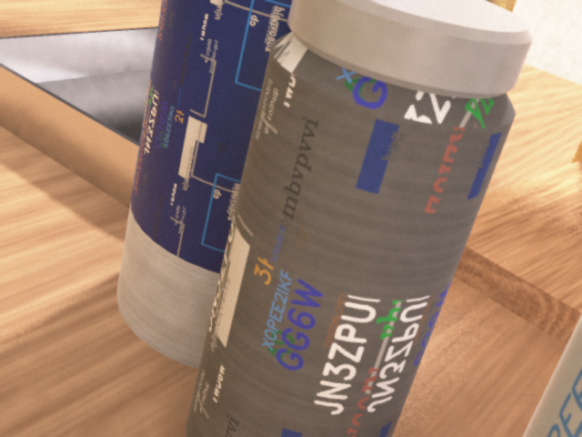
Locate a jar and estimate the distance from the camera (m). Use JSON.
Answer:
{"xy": [354, 212], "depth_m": 0.172}

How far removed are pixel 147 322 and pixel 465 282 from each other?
6.61 inches

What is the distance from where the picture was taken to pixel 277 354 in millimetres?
193

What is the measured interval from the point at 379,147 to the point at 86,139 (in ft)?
0.776

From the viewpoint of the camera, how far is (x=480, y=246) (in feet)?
1.231

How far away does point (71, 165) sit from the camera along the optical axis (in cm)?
38.2

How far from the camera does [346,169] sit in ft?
0.554

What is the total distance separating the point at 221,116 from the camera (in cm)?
23.4

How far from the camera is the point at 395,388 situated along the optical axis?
204 mm

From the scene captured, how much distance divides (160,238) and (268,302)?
0.269 ft

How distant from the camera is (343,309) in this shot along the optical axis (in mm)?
184

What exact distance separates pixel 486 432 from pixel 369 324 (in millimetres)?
118

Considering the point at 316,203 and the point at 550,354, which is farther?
the point at 550,354

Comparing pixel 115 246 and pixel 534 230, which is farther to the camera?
pixel 534 230

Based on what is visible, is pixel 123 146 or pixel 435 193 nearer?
pixel 435 193

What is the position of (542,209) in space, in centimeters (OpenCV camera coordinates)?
(14.1, -0.5, 43.6)

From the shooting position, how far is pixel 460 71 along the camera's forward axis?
161 mm

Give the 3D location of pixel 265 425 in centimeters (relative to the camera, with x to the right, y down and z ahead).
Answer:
(-0.7, 5.4, 20.3)
